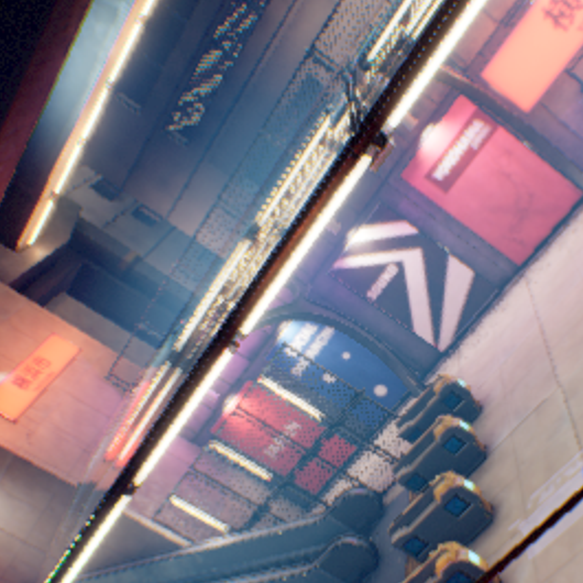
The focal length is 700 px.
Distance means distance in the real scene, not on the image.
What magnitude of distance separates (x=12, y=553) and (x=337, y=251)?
13.6 m

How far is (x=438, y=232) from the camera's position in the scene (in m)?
20.1

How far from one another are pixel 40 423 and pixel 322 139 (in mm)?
15832

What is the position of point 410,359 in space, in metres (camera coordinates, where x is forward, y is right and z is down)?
(21.79, 3.82, 2.22)

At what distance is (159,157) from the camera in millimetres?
42757

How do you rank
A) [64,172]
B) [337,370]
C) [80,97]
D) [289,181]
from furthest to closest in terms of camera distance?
[64,172] > [80,97] > [337,370] > [289,181]

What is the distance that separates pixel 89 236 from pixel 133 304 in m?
3.49

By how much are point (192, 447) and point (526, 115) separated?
14993 mm

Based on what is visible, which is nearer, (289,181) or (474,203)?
(289,181)

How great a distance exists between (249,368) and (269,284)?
54.9 ft

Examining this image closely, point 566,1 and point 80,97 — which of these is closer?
point 566,1

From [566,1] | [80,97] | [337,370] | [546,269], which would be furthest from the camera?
[80,97]

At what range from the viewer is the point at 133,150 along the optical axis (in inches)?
1688

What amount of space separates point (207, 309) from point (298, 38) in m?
31.9

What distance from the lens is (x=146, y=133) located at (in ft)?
139

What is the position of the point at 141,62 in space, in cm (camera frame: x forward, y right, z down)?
(4197, -794, -1236)

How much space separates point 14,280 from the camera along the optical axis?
26885 millimetres

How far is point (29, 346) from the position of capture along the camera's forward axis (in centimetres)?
2403

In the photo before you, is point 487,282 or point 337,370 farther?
point 337,370

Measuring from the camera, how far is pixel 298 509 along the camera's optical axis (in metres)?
24.6

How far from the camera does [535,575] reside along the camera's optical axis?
35.8 feet

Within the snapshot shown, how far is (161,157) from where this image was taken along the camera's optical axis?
42.7m

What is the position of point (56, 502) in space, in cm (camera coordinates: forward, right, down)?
(2088, -672, 625)
